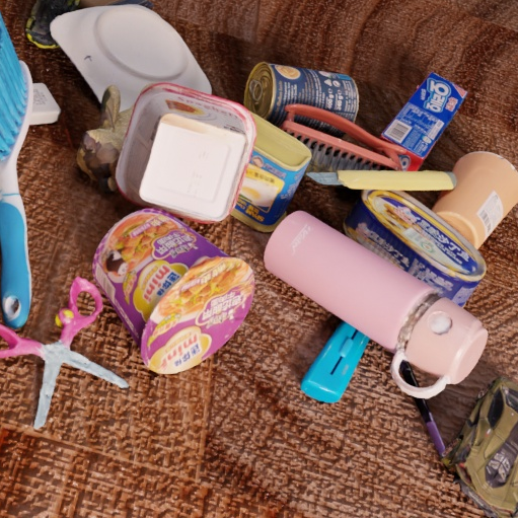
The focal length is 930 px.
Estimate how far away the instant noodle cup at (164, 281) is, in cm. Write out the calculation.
Edges: (97, 247), (233, 334)
Real size across the view ~ 13.0 cm
Apparent size = sqrt((233 - 97)**2 + (334 - 247)**2) = 161 px
Depth = focal length * real size / apparent size = 930 * 13.0 / 161 = 75.1 cm
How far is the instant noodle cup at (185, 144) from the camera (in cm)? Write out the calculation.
Edges: (125, 133), (245, 171)
Real size across the view ~ 11.0 cm
Apparent size = sqrt((245 - 125)**2 + (171 - 133)**2) = 126 px
Depth = focal length * real size / apparent size = 930 * 11.0 / 126 = 81.2 cm
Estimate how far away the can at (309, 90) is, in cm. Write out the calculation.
Edges: (245, 86), (358, 109)
Real size across the view ~ 13.1 cm
Apparent size = sqrt((358 - 245)**2 + (109 - 86)**2) = 115 px
Depth = focal length * real size / apparent size = 930 * 13.1 / 115 = 105.9 cm
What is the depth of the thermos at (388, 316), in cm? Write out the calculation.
Edges: (273, 230), (467, 375)
Real size across the view ~ 21.0 cm
Apparent size = sqrt((467 - 273)**2 + (375 - 230)**2) = 242 px
Depth = focal length * real size / apparent size = 930 * 21.0 / 242 = 80.7 cm
